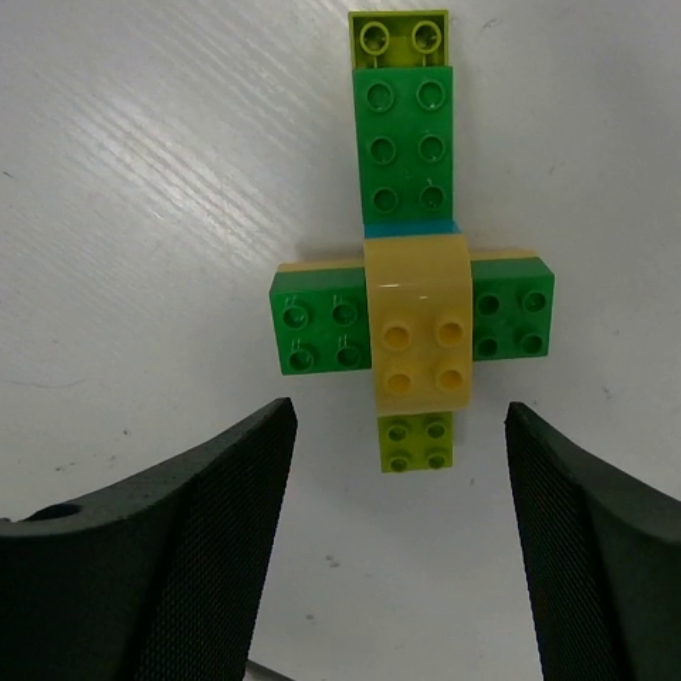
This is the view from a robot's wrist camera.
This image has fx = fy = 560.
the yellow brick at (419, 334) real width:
3 centimeters
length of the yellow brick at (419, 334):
6 centimeters
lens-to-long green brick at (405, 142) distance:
18 centimeters
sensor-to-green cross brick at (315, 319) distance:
19 centimeters
